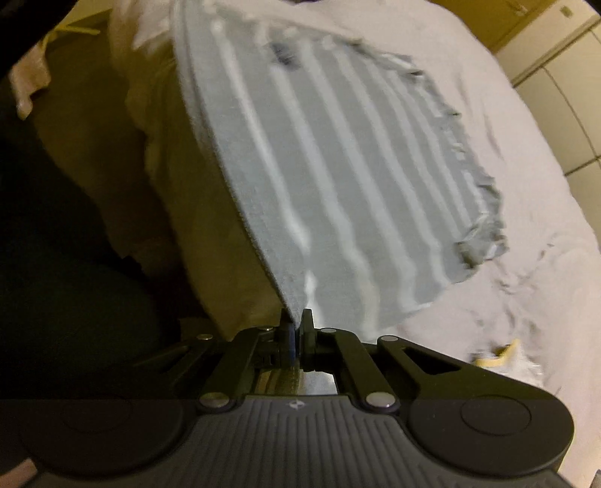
**Depth estimate for the point at (139, 398), please.
A. 101mm
B. 71mm
C. 50mm
D. 145mm**
C. 50mm

**Depth estimate for the point at (498, 224), please.
A. 105mm
B. 52mm
C. 427mm
D. 212mm**
C. 427mm

**Depth estimate for the point at (523, 213), please.
A. 867mm
B. 260mm
C. 475mm**
C. 475mm

**Depth estimate for the point at (526, 244), please.
A. 451mm
B. 907mm**
A. 451mm

**Depth estimate for the point at (491, 158), please.
A. 886mm
B. 484mm**
B. 484mm

**Depth estimate for the point at (391, 148), please.
A. 86mm
B. 370mm
C. 178mm**
B. 370mm

**Check whether the distance from the camera to the point at (276, 17) is below 800mm.
A. No
B. Yes**
B. Yes

